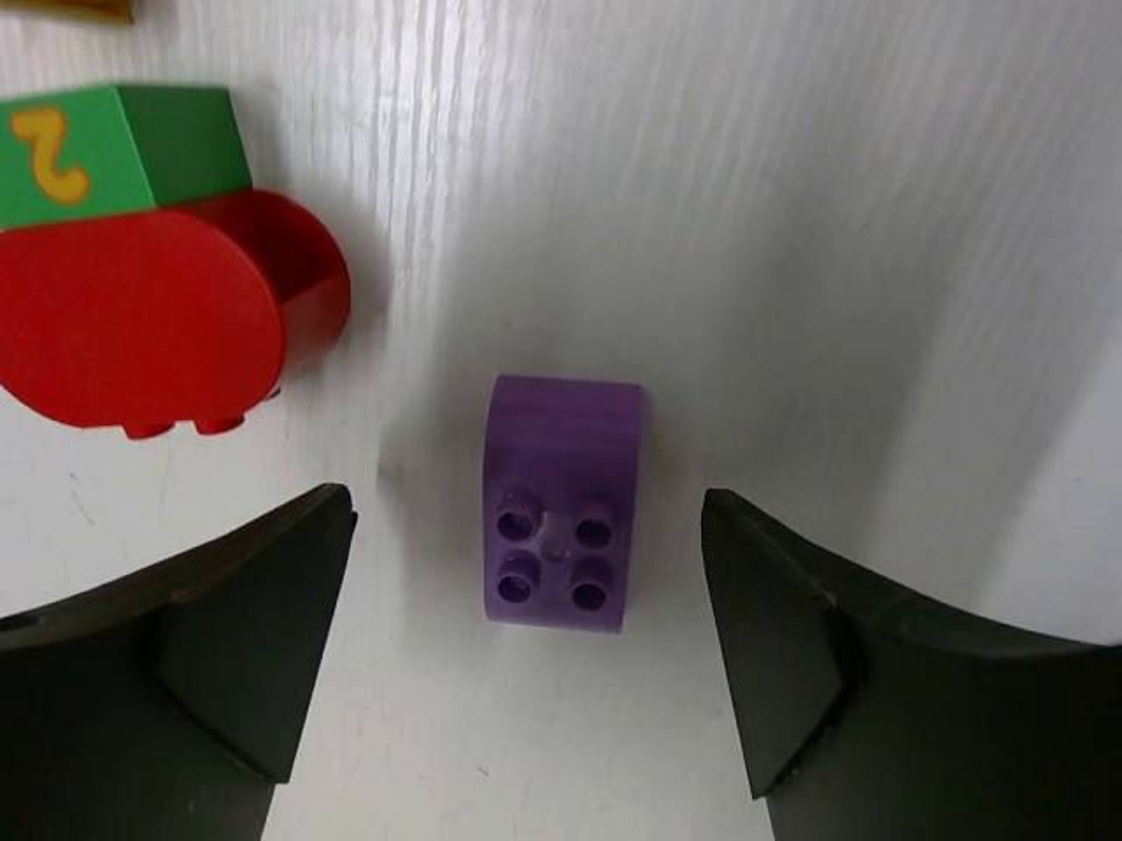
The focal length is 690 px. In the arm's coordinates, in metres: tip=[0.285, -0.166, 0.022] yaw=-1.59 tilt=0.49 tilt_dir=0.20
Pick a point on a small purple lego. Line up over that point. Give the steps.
Small purple lego: pixel (561, 508)
Spot straight below the gripper: (523, 504)
Error right in the image ≈ 0.009 m
Error up in the image ≈ 0.003 m
Image right, in the arm's axes = (cos(yaw), sin(yaw)) = (cos(-1.59), sin(-1.59)) = (-0.019, -1.000)
Image up, in the arm's axes = (-sin(yaw), cos(yaw)) = (1.000, -0.019)
Move = error right × image right + error up × image up = 0.009 × (-0.019, -1.000) + 0.003 × (1.000, -0.019) = (0.003, -0.009) m
Target = tip + move = (0.285, -0.166) + (0.003, -0.009) = (0.288, -0.175) m
Length of the move = √(0.003² + (-0.009)²) = 0.009 m
Already lined up (within 0.02 m)? 0.009 < 0.02, so yes
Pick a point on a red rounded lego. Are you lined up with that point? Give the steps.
Red rounded lego: pixel (158, 325)
Spot straight below the gripper: (523, 504)
Error right in the image ≈ -0.062 m
Error up in the image ≈ 0.044 m
Image right, in the arm's axes = (cos(yaw), sin(yaw)) = (cos(-1.59), sin(-1.59)) = (-0.019, -1.000)
Image up, in the arm's axes = (-sin(yaw), cos(yaw)) = (1.000, -0.019)
Move = error right × image right + error up × image up = -0.062 × (-0.019, -1.000) + 0.044 × (1.000, -0.019) = (0.045, 0.061) m
Target = tip + move = (0.285, -0.166) + (0.045, 0.061) = (0.330, -0.105) m
Length of the move = √(0.045² + 0.061²) = 0.076 m
Lined up (within 0.02 m)? 0.076 ≥ 0.02, so no
